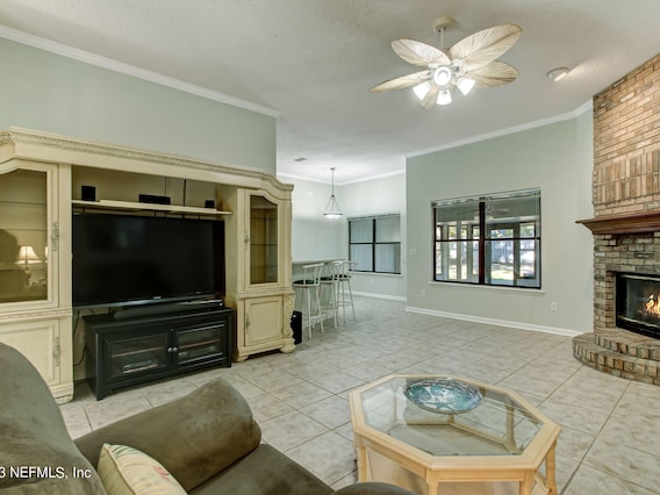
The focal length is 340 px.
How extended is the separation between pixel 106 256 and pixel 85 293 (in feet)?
1.14

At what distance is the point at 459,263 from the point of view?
604cm

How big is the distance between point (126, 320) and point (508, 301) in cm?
507

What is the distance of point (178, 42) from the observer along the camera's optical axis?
2.93 meters

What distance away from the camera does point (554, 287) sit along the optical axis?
15.6 ft

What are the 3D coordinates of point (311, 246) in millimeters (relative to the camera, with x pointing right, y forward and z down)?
(-456, 8852, -17)

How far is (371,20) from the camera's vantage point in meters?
2.64

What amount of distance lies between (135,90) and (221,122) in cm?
88

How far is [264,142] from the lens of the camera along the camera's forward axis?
4.34m

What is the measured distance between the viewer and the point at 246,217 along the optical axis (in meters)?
3.68

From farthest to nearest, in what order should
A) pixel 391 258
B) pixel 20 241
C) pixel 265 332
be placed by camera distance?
pixel 391 258 > pixel 265 332 > pixel 20 241

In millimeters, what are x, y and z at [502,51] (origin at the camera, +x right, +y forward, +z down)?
(1183, 2302, -1339)

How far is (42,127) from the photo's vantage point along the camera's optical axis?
2.97 meters

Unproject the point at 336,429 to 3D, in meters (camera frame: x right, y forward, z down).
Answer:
(0.05, 2.29, 1.23)

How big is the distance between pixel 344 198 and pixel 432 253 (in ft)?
12.2

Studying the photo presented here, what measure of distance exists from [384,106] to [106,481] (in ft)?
14.2

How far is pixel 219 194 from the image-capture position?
3.89 m

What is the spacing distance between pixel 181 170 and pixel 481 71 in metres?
2.72

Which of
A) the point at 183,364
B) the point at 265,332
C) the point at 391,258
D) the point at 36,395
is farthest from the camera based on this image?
the point at 391,258

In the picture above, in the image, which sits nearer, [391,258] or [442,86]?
[442,86]

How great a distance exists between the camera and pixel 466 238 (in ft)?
19.4

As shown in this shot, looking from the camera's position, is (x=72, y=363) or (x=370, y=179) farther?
(x=370, y=179)

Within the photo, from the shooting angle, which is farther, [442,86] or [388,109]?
[388,109]
